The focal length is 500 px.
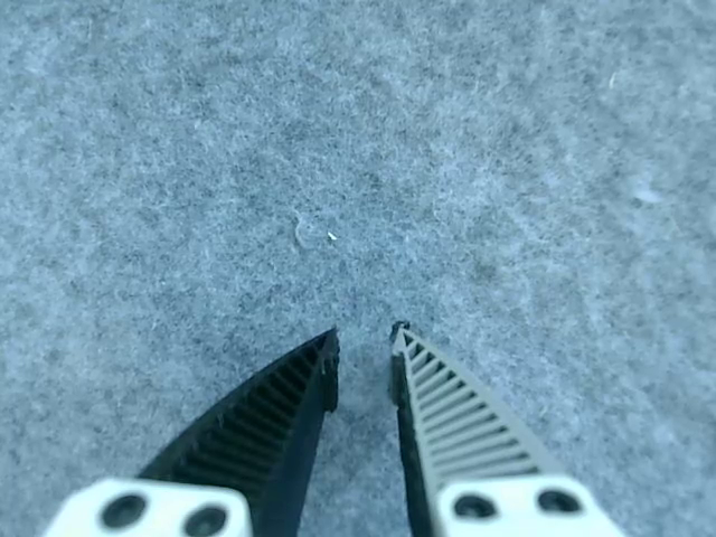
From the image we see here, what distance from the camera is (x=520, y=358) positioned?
12.9 cm

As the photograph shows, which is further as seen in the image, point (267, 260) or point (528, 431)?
point (267, 260)

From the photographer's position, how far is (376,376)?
0.437 ft

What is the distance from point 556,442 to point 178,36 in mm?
155

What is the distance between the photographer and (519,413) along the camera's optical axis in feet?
0.420

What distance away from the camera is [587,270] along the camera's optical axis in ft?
0.423

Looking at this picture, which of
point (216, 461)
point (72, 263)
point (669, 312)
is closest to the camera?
point (216, 461)

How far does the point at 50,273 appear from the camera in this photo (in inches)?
5.88

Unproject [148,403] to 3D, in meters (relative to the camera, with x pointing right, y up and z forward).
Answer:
(-0.058, -0.037, 0.142)

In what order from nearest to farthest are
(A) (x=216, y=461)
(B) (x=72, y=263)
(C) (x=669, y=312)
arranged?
(A) (x=216, y=461)
(C) (x=669, y=312)
(B) (x=72, y=263)

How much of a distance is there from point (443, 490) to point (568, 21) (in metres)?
0.125

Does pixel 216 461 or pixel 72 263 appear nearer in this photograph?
pixel 216 461

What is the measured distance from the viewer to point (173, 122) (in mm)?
150

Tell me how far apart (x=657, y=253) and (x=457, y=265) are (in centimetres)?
4.9

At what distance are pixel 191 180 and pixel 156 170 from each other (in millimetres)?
11

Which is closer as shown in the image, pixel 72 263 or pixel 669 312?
pixel 669 312

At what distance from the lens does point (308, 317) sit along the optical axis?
139 mm

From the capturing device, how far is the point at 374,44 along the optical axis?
0.472 ft

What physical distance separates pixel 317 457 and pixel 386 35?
117 millimetres

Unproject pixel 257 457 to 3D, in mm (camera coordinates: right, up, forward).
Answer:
(-16, -31, 85)

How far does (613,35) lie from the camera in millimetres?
134

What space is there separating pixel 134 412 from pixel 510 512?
0.109 meters

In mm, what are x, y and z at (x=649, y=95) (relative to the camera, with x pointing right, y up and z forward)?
(76, 46, 131)
